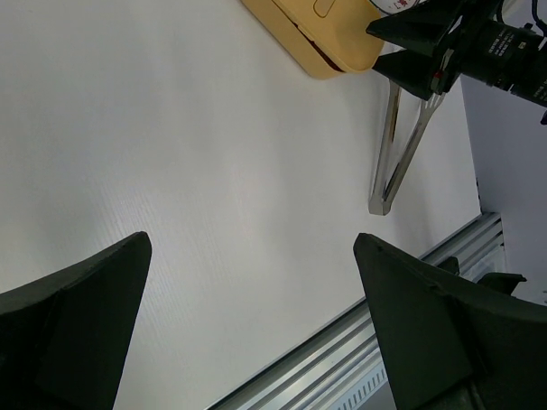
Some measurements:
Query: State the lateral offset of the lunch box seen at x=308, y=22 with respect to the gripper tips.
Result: 5.6 cm to the right.
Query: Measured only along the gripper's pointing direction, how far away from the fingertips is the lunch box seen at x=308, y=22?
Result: 33.3 cm.
